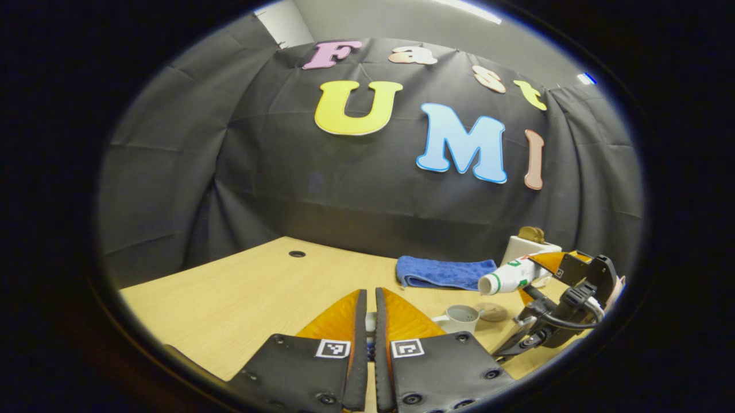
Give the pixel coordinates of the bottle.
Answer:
(507,277)

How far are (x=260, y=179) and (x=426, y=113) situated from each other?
0.758 m

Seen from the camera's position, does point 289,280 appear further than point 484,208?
No

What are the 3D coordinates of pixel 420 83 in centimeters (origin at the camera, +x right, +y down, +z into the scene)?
(22.3, -66.2, 63.4)

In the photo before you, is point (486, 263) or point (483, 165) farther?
point (483, 165)

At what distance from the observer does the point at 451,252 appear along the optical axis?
0.678 metres

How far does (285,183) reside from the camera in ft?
2.244

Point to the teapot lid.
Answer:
(372, 322)

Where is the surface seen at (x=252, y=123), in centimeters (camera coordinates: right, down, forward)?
(-55.0, -46.1, 63.4)

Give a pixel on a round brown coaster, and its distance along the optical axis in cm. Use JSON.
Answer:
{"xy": [493, 311], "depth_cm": 30.6}

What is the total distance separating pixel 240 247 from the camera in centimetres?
69.1

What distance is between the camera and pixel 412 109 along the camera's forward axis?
0.640 m

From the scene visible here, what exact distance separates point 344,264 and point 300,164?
0.456 meters

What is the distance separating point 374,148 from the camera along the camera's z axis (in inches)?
25.76

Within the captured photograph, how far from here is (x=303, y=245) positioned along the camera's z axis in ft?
2.240

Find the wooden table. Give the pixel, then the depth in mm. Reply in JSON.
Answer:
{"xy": [241, 297], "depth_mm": 256}

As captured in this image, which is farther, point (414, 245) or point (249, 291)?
point (414, 245)

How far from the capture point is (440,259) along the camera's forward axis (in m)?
0.687

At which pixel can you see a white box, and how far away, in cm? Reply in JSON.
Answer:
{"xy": [528, 245], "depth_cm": 47.1}

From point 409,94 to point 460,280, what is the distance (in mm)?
822

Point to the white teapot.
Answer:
(460,318)

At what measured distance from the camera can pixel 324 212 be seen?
0.699 meters

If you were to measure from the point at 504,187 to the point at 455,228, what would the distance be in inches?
11.81
